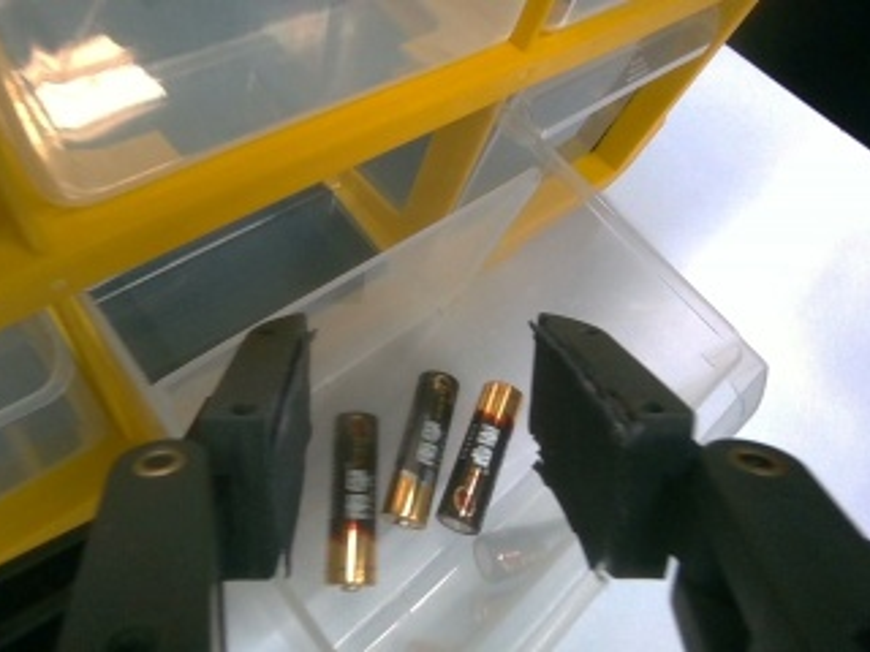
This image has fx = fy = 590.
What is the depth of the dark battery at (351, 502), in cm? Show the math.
True size ≈ 4.9 cm
Opposite edges: (350, 588), (354, 414)
Apparent size = √((354 − 350)² + (588 − 414)²) = 174 px
Depth = focal length × true size ÷ apparent size = 590 × 4.9 ÷ 174 = 16.6 cm
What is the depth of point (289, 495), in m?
0.085
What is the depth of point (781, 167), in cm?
34.9
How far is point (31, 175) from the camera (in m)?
0.090
